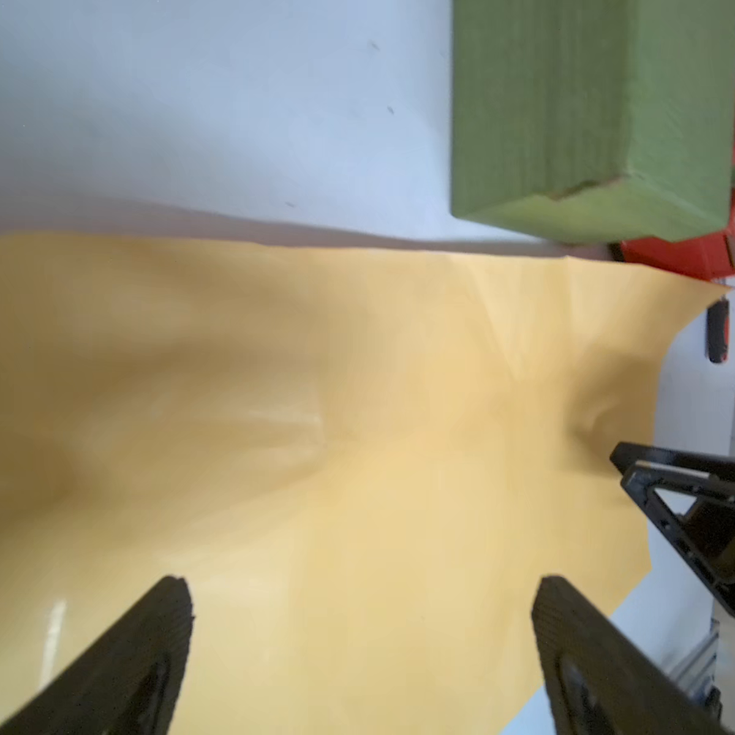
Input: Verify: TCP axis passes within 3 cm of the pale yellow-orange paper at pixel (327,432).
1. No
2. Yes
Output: 2. Yes
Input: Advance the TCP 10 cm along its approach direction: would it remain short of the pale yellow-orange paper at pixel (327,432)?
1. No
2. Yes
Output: 1. No
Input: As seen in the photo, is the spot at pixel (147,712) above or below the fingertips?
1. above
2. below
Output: 2. below
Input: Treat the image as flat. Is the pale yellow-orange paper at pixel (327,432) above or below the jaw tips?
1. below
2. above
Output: 2. above
